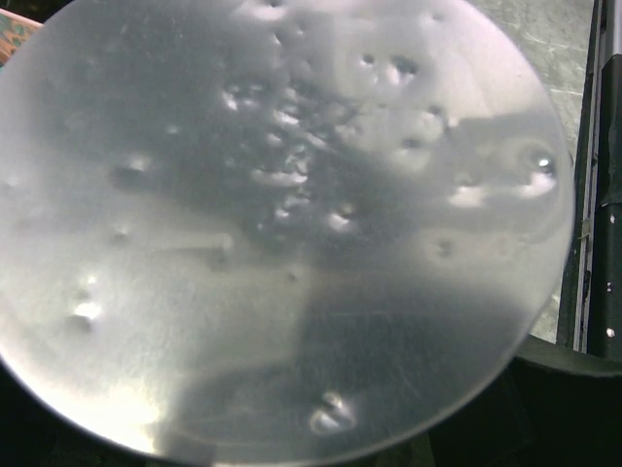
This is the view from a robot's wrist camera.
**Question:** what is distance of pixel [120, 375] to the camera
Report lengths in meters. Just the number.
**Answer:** 0.032

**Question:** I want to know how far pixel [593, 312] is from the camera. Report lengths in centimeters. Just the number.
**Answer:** 15.4

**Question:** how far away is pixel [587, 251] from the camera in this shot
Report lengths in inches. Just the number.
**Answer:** 6.7

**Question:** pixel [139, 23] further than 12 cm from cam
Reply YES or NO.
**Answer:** NO

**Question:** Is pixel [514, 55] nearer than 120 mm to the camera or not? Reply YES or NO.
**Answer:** YES

